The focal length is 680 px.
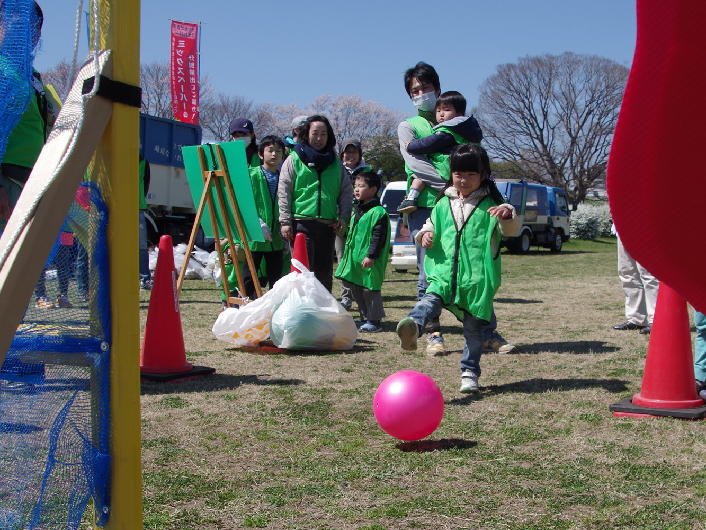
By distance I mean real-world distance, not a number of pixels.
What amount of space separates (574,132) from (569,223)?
18.3 meters

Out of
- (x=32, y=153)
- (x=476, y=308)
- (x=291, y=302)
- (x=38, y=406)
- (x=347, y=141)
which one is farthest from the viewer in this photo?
(x=347, y=141)

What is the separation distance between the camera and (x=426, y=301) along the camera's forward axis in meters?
3.76

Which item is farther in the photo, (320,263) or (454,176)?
(320,263)

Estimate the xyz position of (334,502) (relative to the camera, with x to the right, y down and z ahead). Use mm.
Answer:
(-59, 772, 2216)

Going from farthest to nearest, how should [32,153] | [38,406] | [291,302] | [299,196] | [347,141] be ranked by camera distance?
[347,141] > [299,196] > [291,302] > [32,153] > [38,406]

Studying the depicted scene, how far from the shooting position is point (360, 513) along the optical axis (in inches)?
83.7

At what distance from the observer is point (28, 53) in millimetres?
1629

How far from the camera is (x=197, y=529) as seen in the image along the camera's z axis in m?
1.99

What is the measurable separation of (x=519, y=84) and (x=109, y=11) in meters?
40.4

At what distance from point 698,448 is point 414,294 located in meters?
6.98

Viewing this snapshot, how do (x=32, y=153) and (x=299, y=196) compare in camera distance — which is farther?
(x=299, y=196)

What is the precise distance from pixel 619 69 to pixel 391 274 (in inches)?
1108

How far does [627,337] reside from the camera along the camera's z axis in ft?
18.6

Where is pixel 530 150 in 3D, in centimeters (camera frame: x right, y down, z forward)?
(1095, -704, 4218)

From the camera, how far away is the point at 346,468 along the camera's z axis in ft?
8.35

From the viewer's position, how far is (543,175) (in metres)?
43.5

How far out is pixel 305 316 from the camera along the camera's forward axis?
4.84m

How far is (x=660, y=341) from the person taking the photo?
3423 mm

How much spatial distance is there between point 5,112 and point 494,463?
2.03 metres

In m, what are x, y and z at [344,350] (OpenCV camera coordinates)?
(-0.06, 0.64, 5.12)

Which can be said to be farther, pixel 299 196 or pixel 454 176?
pixel 299 196

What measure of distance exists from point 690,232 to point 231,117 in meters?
40.6
